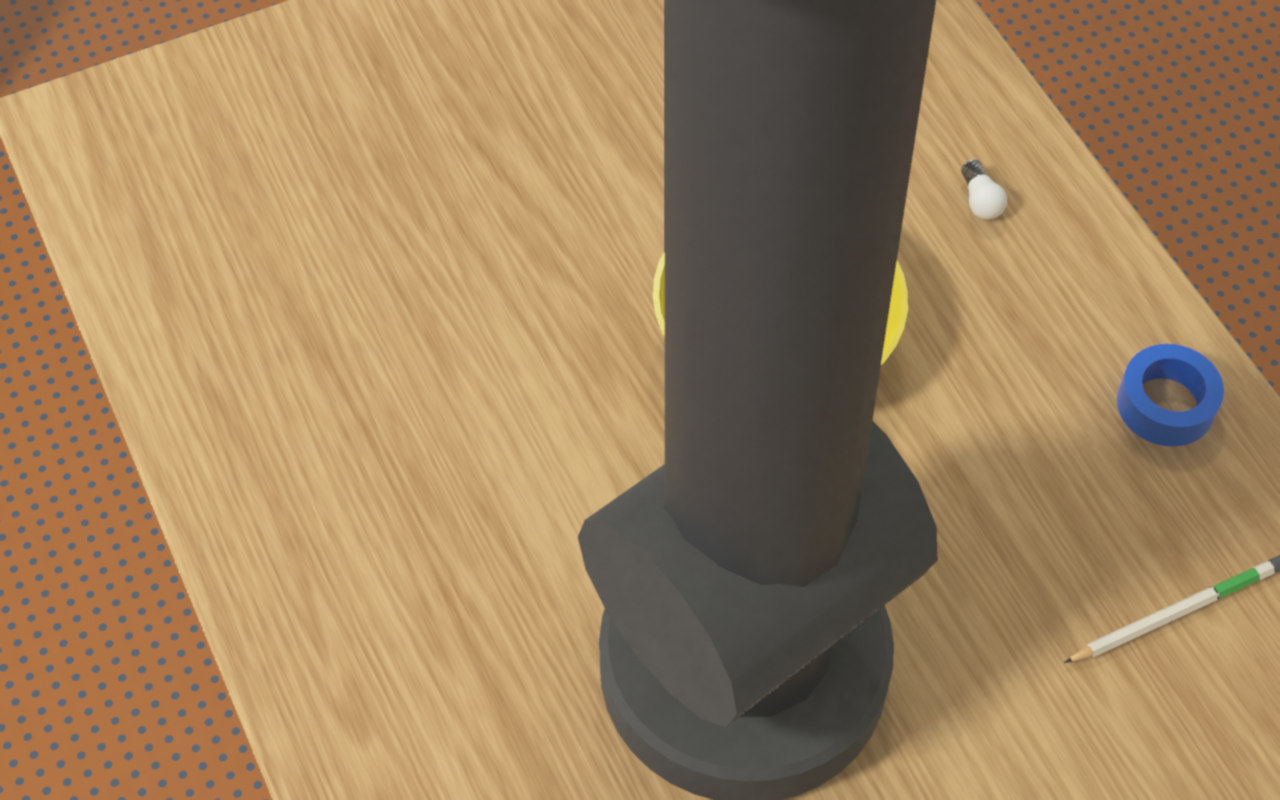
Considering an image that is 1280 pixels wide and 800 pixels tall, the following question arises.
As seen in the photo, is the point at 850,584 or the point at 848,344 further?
the point at 850,584

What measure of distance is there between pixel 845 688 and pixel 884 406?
179 millimetres

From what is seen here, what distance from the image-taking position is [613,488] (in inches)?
40.42

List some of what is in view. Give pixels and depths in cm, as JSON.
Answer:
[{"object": "bulb", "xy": [983, 191], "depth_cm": 110.4}]

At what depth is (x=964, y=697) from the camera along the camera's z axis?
3.174 feet

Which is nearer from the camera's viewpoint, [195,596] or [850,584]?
[850,584]

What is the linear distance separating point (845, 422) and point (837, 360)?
0.152ft

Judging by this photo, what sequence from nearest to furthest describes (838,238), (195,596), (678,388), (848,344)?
1. (838,238)
2. (848,344)
3. (678,388)
4. (195,596)

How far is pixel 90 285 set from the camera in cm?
109.1

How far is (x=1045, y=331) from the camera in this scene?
1079 mm

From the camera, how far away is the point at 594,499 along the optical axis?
1.023 meters

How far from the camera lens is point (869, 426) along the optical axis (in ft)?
2.525

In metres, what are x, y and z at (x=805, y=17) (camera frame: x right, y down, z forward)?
(0.044, -0.102, 0.552)

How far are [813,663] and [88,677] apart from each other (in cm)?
100.3

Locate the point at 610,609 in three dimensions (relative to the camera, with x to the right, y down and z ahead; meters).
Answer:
(-0.013, 0.091, 0.893)

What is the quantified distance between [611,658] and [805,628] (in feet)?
0.452

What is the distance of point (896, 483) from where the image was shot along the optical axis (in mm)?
840

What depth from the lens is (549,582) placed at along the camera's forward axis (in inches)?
39.31
